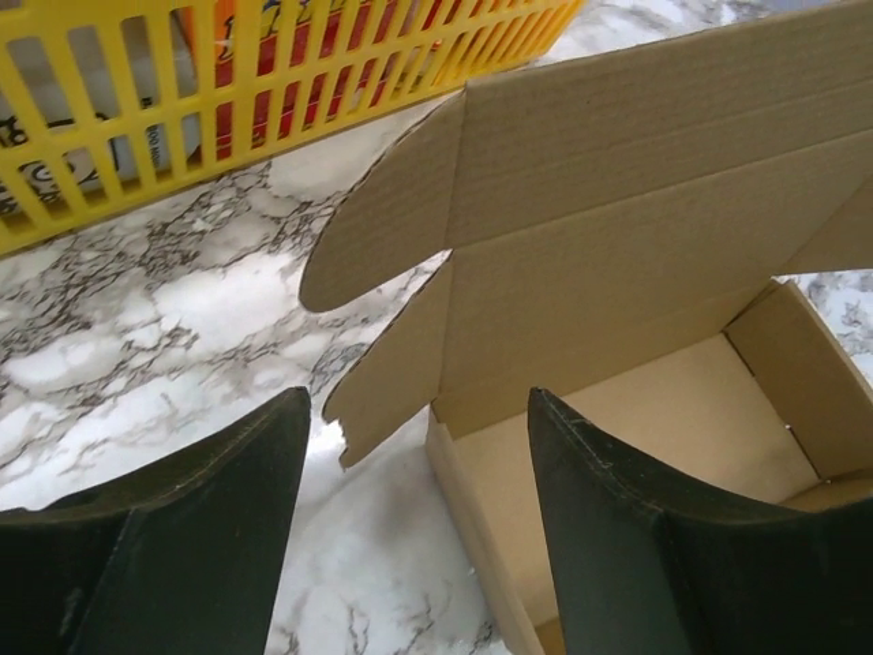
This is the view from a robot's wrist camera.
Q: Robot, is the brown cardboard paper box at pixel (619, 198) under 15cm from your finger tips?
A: yes
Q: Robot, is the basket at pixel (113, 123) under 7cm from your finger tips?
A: no
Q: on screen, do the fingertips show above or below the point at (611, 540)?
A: above
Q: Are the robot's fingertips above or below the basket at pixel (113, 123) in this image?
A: below
